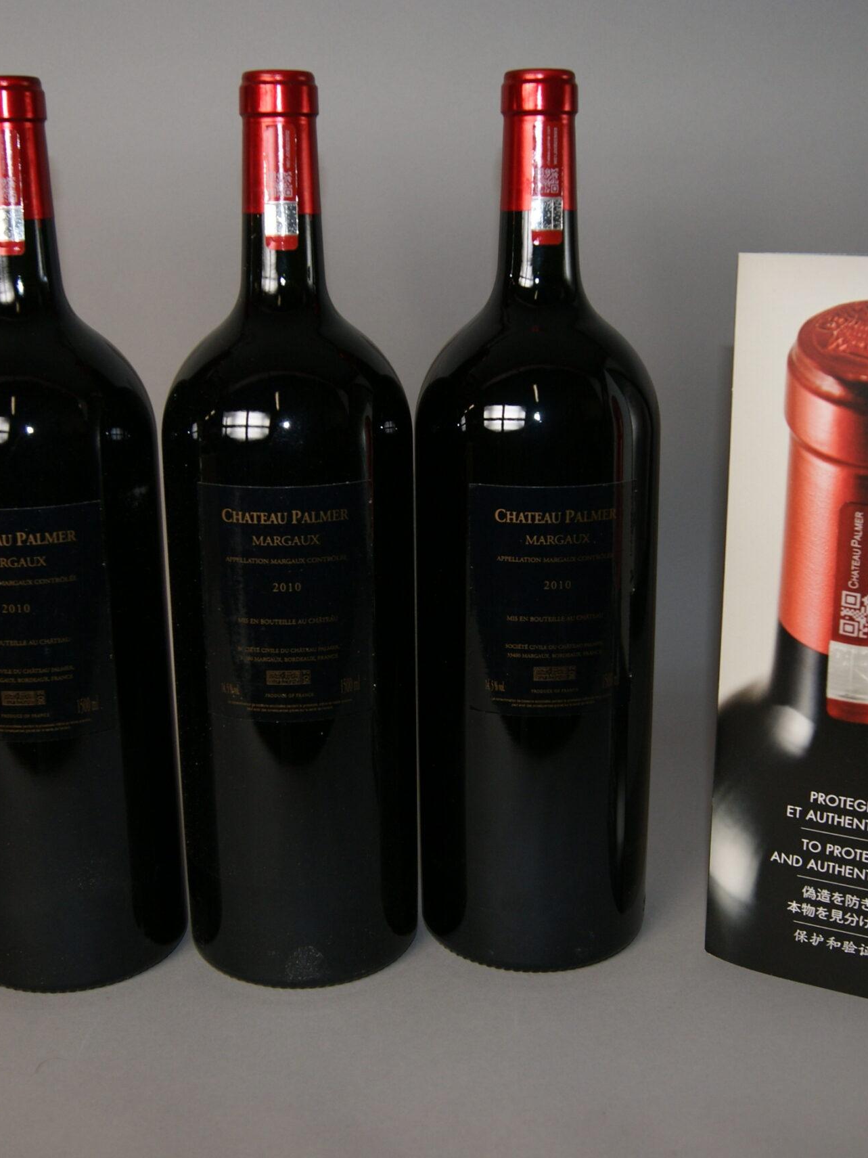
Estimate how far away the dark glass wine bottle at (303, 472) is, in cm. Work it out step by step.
Endpoints: (279, 70), (297, 985)
Actual size ≈ 37.2 cm
Size in pixels = sqrt((297 - 279)^2 + (985 - 70)^2) = 915 px
Focal length ≈ 1300 px
Distance = focal length * actual size / size in pixels = 1300 * 37.2 / 915 = 52.9 cm
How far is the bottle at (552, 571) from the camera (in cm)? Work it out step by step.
Endpoints: (536, 67), (536, 969)
Actual size ≈ 37.4 cm
Size in pixels = 969 - 67 = 902 px
Distance = focal length * actual size / size in pixels = 1300 * 37.4 / 902 = 53.9 cm
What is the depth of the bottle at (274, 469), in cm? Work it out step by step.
Endpoints: (291, 69), (285, 984)
Actual size ≈ 37.3 cm
Size in pixels = sqrt((291 - 285)^2 + (984 - 69)^2) = 915 px
Distance = focal length * actual size / size in pixels = 1300 * 37.3 / 915 = 53.0 cm
